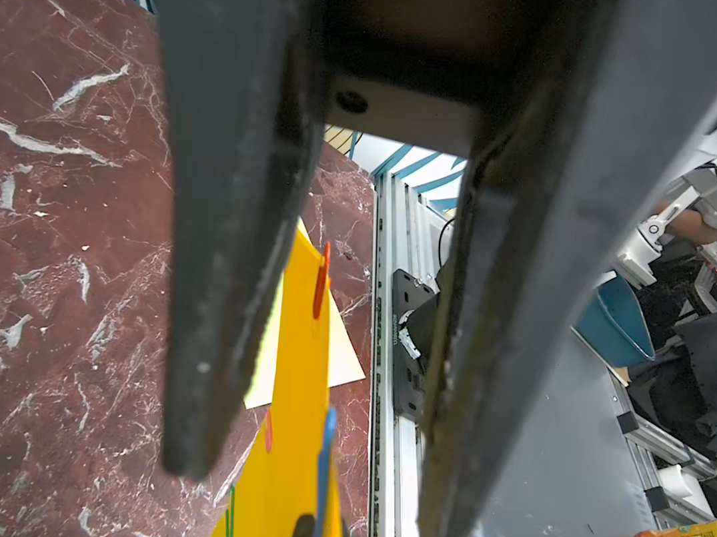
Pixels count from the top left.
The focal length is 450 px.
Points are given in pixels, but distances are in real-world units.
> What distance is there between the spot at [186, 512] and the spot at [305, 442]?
25.4 cm
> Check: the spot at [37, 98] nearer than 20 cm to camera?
no
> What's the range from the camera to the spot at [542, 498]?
55.1 cm
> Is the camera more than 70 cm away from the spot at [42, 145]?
no
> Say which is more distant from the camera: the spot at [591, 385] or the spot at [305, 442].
the spot at [591, 385]
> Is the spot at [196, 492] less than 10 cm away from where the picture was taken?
no
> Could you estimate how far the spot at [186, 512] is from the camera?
29.3 cm
